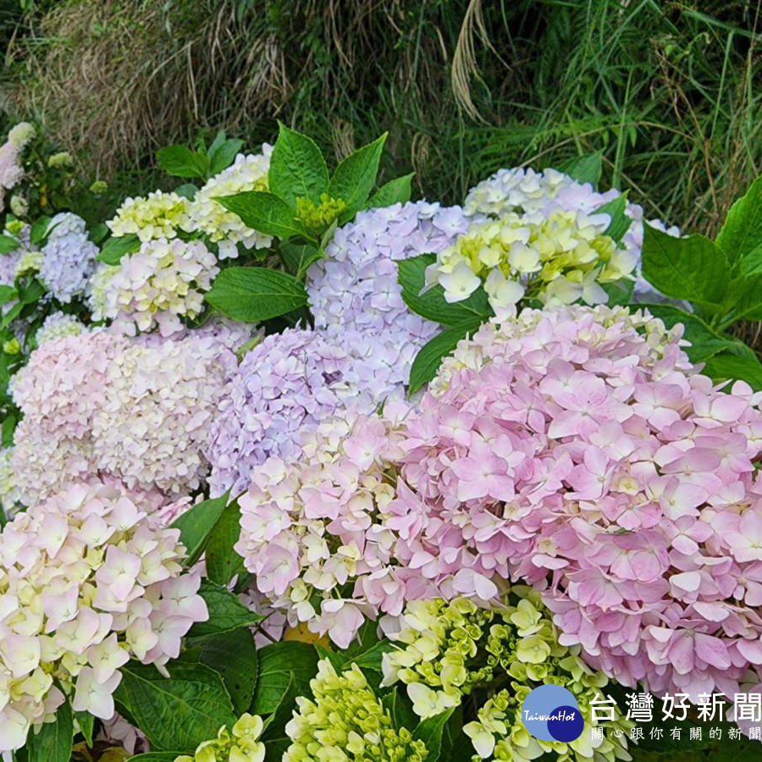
Prompt: How far off is the white hydrangea flower head at (x=154, y=286) from whoever took this picture?
Response: Approximately 947 millimetres

Prompt: Verify: the green leaf at (x=176, y=703) has smaller depth from the camera than the cream hydrangea flower head at (x=219, y=214).
Response: Yes

Prompt: The cream hydrangea flower head at (x=219, y=214) to the point at (x=106, y=443), how far?
Response: Approximately 255 millimetres

Prompt: How far off is the yellow-green hydrangea flower head at (x=532, y=259) from whoever took this picture?
Response: Approximately 732 millimetres

Prompt: How far from the white hydrangea flower head at (x=154, y=286) is the yellow-green hydrangea flower head at (x=532, y=259)?
Response: Approximately 382 millimetres

Prompt: What is the distance between the camera and the lavender hydrangea flower head at (x=293, y=397)?
Response: Approximately 798 millimetres

